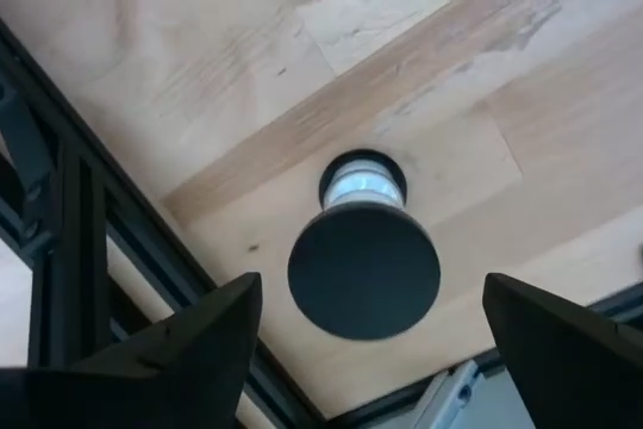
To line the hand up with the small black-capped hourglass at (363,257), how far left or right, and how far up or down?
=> 0.2 cm to the left, 0.4 cm up
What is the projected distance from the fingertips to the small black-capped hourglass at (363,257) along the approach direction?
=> 0.9 cm
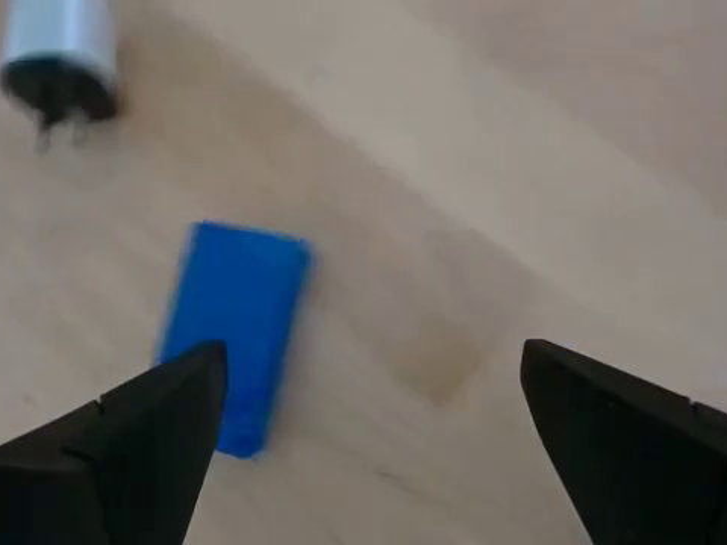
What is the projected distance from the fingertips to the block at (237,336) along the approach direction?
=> 2.8 cm
